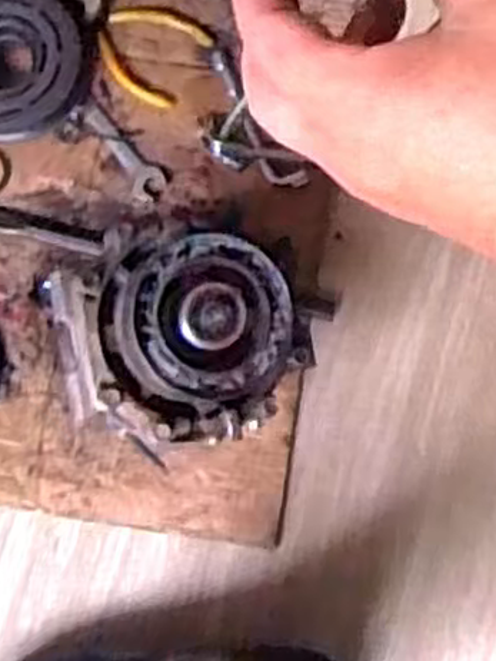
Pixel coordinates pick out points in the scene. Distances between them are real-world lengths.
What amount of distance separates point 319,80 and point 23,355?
500mm

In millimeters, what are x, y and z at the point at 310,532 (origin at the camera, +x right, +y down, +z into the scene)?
(44, 137, 694)

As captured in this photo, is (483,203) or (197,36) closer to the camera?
(483,203)

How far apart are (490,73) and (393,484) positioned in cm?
48.8

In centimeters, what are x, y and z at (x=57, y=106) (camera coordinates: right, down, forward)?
(-13.7, -16.1, 69.9)

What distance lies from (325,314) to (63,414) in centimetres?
19.8

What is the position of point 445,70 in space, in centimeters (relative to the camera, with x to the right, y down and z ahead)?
(5.0, -6.6, 24.3)

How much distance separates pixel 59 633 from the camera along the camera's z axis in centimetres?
70.0

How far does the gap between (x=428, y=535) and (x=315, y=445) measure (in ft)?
0.32

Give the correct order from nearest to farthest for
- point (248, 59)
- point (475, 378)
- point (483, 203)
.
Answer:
point (483, 203), point (248, 59), point (475, 378)

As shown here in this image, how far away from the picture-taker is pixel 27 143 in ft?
2.39

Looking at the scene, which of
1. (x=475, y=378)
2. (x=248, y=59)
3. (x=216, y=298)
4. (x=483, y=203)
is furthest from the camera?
(x=475, y=378)

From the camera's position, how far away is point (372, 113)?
0.25 m

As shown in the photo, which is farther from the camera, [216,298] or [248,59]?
[216,298]

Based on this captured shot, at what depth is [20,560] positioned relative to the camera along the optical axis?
70.9 cm

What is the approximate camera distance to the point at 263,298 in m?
0.53

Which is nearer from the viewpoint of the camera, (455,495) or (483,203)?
(483,203)

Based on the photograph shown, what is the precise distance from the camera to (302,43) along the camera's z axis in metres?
0.27

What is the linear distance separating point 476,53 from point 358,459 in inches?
18.92

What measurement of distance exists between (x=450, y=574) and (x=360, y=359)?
0.15 m

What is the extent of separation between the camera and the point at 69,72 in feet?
2.28

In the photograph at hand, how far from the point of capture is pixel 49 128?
711 millimetres

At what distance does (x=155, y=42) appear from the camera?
2.387 ft
